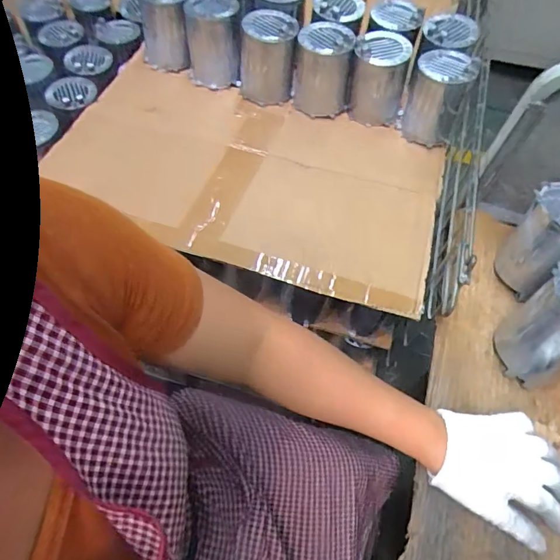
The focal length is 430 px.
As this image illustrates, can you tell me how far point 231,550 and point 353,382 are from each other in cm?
26.4

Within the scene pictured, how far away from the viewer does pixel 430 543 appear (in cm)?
42.0

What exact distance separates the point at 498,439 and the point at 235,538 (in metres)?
0.32

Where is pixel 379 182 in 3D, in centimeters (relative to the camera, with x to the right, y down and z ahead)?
(15.4, -15.1, 67.4)

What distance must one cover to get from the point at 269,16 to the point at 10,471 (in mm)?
708

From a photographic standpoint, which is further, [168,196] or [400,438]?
[168,196]

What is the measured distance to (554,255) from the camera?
1.663 feet

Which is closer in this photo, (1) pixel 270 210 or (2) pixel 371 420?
(2) pixel 371 420

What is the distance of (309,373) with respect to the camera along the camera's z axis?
42.5 cm

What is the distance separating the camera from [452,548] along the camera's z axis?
0.43 m

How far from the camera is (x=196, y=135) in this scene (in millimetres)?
701

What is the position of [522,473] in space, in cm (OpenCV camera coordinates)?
(24.1, 19.2, 43.0)

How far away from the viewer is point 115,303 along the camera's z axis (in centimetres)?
29.3

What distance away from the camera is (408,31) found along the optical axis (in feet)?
2.28

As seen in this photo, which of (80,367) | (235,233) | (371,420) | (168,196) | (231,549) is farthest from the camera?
(168,196)

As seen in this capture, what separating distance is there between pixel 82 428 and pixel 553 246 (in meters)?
0.52

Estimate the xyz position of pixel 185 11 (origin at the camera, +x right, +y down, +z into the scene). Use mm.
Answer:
(-149, -423, 685)

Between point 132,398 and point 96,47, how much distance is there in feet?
2.59

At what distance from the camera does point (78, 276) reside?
0.887ft

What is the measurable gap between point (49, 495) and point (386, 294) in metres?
0.43

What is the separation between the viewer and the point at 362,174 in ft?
2.22

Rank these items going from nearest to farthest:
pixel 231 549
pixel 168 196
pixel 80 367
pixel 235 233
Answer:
pixel 80 367, pixel 231 549, pixel 235 233, pixel 168 196

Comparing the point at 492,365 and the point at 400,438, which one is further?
the point at 492,365
